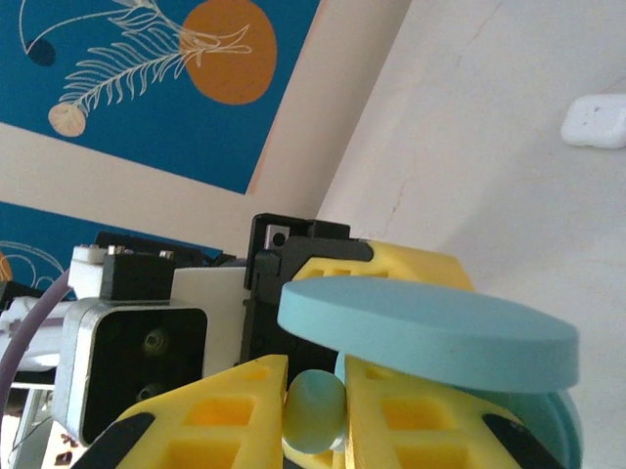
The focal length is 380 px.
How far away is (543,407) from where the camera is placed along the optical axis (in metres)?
0.073

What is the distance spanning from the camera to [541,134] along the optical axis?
0.382m

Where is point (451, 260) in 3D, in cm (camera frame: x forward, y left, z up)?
(11.4, -4.2, -0.8)

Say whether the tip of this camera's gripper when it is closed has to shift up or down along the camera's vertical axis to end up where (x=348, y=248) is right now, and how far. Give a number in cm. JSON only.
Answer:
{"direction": "up", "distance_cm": 2.9}

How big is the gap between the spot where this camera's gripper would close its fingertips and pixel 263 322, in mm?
63

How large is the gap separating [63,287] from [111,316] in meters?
0.066

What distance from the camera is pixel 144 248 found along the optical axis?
0.711 feet

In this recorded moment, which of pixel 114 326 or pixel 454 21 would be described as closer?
pixel 114 326

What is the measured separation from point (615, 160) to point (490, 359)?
360 mm

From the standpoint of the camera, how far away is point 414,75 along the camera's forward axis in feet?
1.910

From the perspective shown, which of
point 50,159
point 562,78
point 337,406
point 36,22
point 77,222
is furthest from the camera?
point 77,222

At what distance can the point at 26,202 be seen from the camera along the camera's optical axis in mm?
613

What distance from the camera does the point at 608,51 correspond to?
0.344m

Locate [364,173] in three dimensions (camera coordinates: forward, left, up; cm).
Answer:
(63.5, -9.0, 9.9)

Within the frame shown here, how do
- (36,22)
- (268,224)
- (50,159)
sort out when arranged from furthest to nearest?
(50,159), (36,22), (268,224)

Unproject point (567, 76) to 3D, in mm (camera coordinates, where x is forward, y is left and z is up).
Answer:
(372, -253, 153)

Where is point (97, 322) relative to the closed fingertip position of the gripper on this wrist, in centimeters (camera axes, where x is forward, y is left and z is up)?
(1.7, 6.3, 0.8)

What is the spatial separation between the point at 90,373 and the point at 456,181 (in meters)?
0.439

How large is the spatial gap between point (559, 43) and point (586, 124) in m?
0.119

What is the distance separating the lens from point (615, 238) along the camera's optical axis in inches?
12.01

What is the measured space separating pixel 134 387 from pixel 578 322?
0.339m

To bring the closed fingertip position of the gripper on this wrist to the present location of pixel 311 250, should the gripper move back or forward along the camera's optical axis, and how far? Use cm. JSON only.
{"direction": "forward", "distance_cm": 3.8}

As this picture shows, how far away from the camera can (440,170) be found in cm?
48.9

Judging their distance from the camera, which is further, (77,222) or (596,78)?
(77,222)

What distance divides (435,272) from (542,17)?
44.7 centimetres

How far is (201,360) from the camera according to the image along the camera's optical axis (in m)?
0.138

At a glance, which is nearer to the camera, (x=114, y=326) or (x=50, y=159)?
(x=114, y=326)
